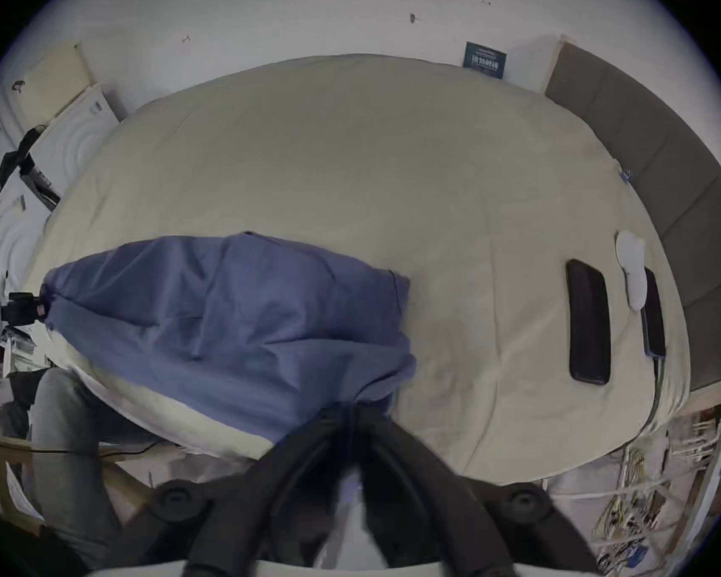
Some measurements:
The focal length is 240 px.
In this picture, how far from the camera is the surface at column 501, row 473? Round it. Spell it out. fifteen centimetres
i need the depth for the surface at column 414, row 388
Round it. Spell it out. eighteen centimetres
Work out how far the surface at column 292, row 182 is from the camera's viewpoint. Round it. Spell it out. twenty-seven centimetres
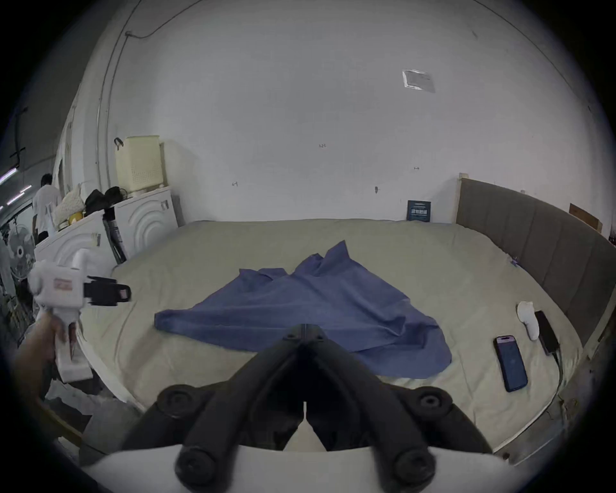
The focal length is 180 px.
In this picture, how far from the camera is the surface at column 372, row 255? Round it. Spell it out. sixty-five centimetres
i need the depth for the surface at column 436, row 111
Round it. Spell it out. seventy-seven centimetres
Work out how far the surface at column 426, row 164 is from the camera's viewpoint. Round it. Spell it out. ninety-five centimetres
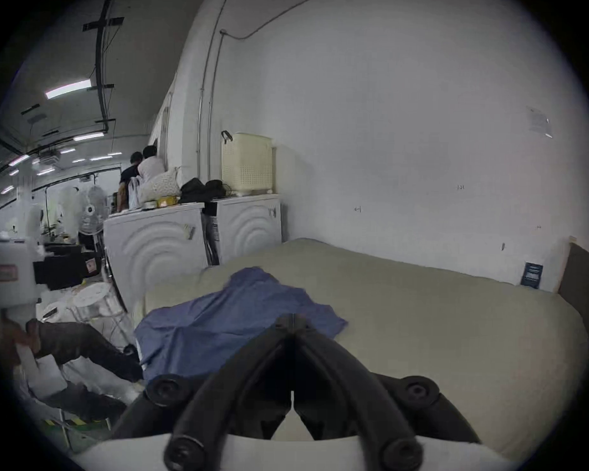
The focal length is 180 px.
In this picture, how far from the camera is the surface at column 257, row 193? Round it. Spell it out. one hundred forty-one centimetres
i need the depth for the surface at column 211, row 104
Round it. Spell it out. one hundred fifty-four centimetres
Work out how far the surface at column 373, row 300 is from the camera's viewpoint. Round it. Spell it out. fifty-nine centimetres
